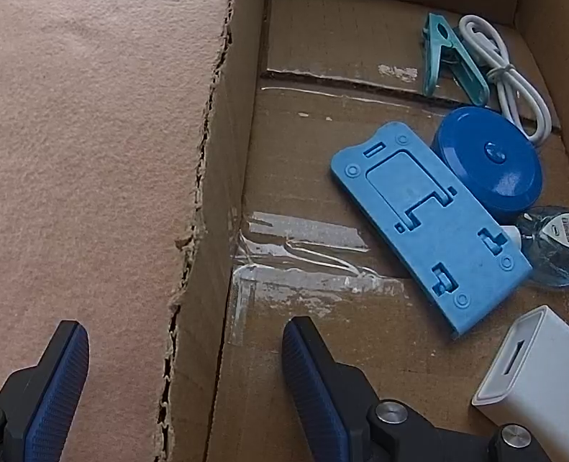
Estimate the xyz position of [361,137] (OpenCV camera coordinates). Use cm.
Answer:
(3.3, -3.8, 18.5)

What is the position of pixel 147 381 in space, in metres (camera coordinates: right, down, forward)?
(-0.042, 0.048, 0.134)

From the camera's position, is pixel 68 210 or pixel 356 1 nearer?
pixel 68 210

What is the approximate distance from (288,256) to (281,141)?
5.0 centimetres

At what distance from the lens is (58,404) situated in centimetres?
8.7

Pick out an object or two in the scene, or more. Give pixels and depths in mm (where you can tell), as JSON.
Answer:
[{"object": "blue phone stand", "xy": [424, 220]}, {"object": "bottle", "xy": [559, 248]}, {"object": "white cable", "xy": [503, 69]}, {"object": "teal clip", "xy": [445, 54], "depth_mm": 203}, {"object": "blue round case", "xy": [492, 162]}, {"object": "white charger", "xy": [549, 385]}]

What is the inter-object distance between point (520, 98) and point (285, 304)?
157 millimetres

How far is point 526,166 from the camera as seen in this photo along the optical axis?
169 mm

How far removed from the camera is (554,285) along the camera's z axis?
0.161 metres

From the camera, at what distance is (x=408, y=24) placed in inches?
8.73

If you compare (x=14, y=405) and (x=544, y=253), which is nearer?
(x=14, y=405)

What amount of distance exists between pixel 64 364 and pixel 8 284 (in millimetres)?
68

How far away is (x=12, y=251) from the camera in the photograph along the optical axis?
146mm

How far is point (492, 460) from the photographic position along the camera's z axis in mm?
78

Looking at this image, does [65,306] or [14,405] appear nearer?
[14,405]

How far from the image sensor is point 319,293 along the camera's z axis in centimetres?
15.3

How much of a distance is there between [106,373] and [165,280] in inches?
1.47

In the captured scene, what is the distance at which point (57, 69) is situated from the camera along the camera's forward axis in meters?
0.190
